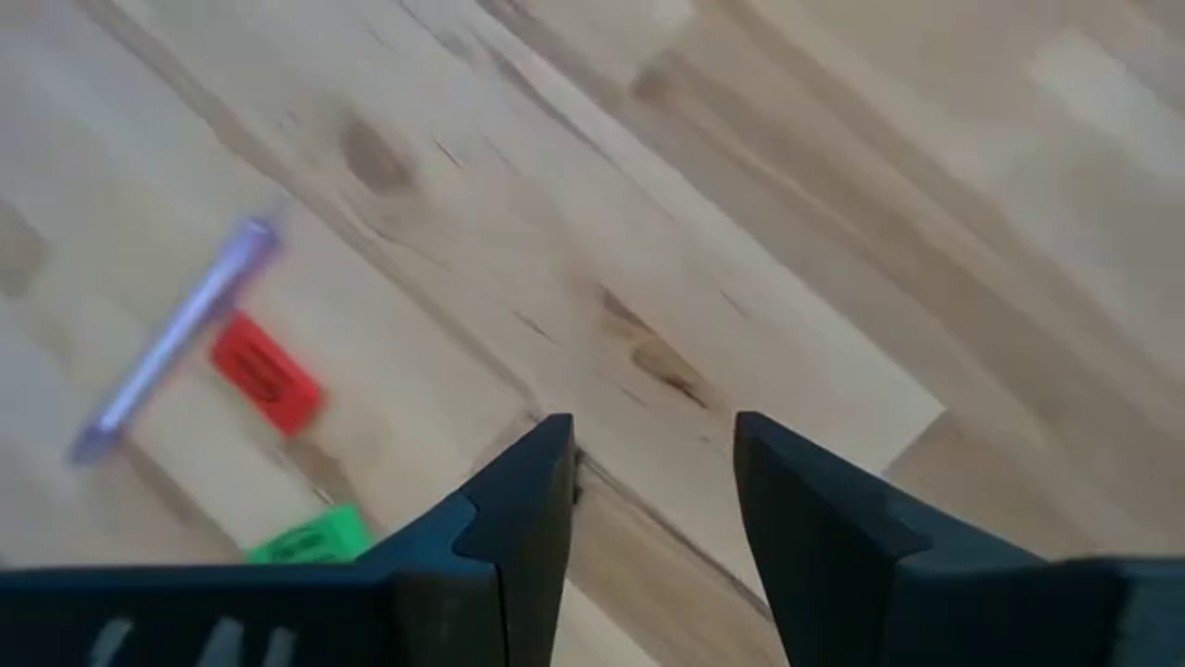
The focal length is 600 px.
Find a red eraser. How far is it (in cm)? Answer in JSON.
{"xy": [249, 354], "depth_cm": 22.9}
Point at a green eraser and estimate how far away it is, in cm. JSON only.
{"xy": [330, 540], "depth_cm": 22.5}
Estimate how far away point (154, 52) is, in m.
0.226
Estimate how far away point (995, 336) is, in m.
0.185
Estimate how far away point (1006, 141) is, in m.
0.180
